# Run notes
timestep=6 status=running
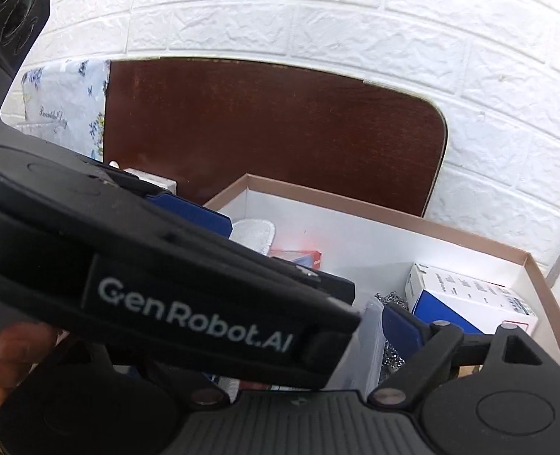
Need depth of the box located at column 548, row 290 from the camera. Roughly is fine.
18 cm
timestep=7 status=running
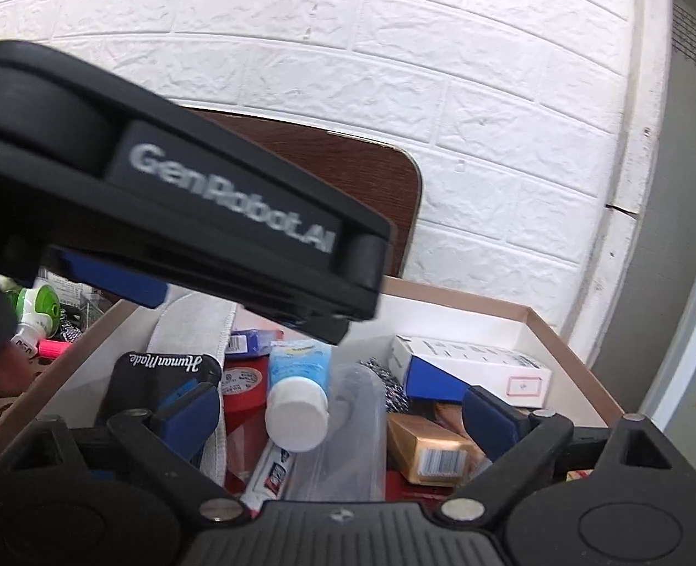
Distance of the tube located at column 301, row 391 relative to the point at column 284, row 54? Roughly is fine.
32 cm
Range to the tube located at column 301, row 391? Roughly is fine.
17 cm
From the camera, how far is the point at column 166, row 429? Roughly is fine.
9 cm
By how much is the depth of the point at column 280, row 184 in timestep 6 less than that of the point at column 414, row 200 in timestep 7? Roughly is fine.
5 cm
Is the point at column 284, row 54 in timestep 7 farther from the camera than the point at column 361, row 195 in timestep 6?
yes
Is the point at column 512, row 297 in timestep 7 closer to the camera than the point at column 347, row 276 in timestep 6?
no
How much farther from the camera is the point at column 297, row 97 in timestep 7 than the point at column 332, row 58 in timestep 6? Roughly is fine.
7 cm
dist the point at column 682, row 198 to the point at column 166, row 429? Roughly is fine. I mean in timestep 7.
52 cm
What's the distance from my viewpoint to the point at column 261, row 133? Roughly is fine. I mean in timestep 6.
32 cm
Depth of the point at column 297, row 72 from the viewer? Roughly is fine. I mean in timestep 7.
35 cm
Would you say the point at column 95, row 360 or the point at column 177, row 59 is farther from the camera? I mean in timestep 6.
the point at column 177, row 59
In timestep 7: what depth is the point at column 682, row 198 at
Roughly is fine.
35 cm
